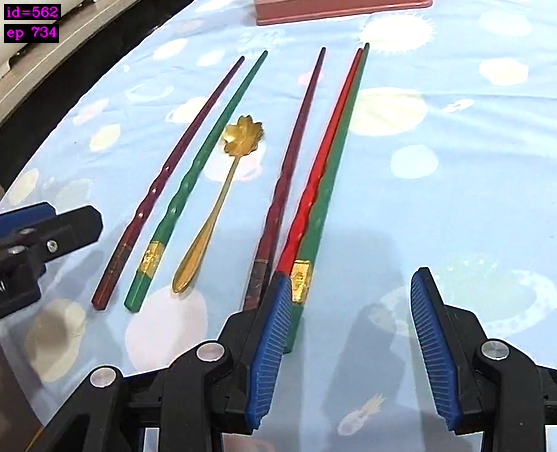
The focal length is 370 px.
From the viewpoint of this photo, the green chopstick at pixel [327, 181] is 185 mm away.
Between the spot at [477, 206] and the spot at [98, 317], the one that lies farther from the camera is the spot at [98, 317].
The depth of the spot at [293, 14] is 331 mm.
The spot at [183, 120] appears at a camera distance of 270 mm.
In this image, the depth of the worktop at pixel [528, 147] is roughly 159 mm.
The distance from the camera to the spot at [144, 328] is 167 mm.
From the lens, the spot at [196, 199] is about 210 mm away.
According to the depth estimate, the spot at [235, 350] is 86 mm from the camera.
